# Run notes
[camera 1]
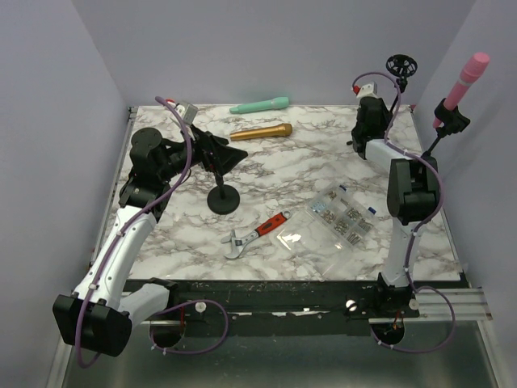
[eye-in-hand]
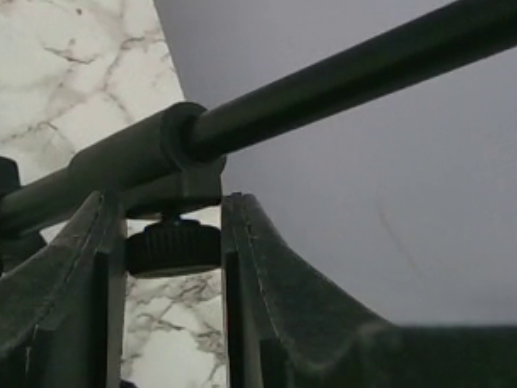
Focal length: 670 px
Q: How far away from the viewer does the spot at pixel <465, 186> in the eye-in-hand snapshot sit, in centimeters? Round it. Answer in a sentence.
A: The scene depth at the spot at pixel <465, 186> in the eye-in-hand snapshot is 34 cm.
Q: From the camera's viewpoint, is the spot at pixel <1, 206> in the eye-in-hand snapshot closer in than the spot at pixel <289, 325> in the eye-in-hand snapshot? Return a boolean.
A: False
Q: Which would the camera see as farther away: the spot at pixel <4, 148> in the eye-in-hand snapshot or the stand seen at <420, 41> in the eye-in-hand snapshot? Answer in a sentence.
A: Between the spot at pixel <4, 148> in the eye-in-hand snapshot and the stand seen at <420, 41> in the eye-in-hand snapshot, the one lying at greater depth is the spot at pixel <4, 148> in the eye-in-hand snapshot.
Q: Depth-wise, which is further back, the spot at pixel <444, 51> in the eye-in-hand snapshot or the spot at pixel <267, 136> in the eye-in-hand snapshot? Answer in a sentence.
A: Measured from the camera, the farther of the spot at pixel <444, 51> in the eye-in-hand snapshot and the spot at pixel <267, 136> in the eye-in-hand snapshot is the spot at pixel <267, 136> in the eye-in-hand snapshot.
